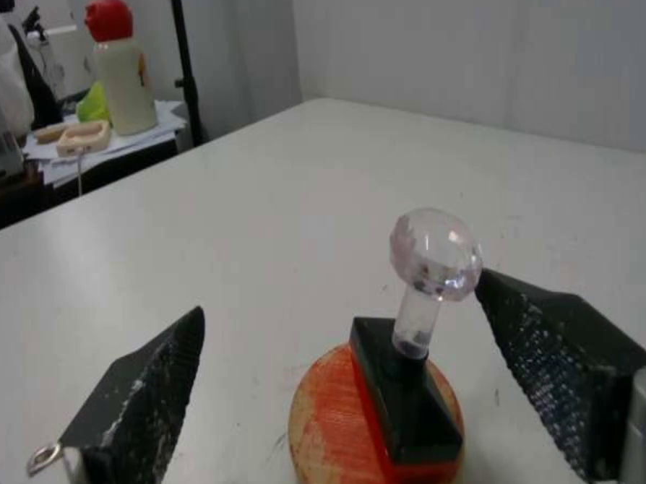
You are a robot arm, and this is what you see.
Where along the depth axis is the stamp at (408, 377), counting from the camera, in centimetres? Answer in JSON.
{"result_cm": 13.0}
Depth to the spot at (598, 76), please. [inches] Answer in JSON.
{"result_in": 12.6}
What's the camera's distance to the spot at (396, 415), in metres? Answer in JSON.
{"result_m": 0.119}
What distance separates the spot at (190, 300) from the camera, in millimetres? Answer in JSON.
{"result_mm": 235}
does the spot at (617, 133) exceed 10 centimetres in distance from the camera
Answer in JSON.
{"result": true}
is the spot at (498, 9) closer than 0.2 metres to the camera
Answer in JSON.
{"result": false}
